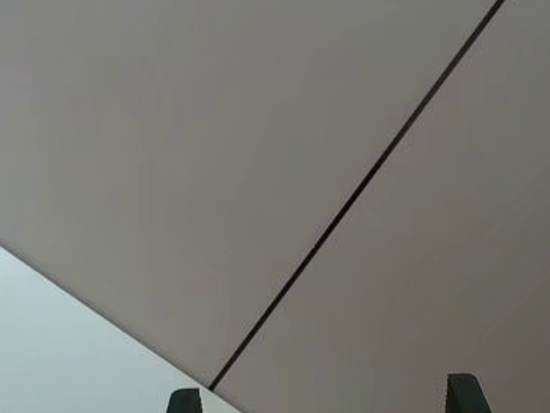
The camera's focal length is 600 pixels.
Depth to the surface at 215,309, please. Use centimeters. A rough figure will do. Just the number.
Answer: 45
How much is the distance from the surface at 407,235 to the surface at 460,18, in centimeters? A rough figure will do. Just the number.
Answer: 14
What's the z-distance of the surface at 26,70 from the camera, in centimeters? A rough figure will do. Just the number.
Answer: 44
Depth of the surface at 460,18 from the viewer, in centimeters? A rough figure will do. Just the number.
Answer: 36
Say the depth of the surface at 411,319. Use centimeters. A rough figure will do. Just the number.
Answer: 42
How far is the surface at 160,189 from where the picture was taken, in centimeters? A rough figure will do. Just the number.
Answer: 44
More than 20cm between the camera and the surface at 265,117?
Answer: Yes.
